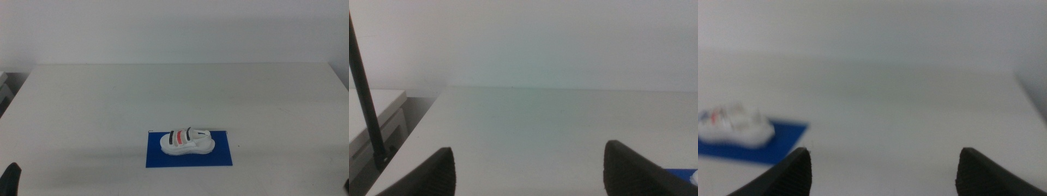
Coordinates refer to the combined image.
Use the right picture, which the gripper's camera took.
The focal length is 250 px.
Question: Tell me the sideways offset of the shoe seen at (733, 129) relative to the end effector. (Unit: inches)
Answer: left by 8.3

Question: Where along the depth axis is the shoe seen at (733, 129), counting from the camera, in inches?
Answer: 14.3

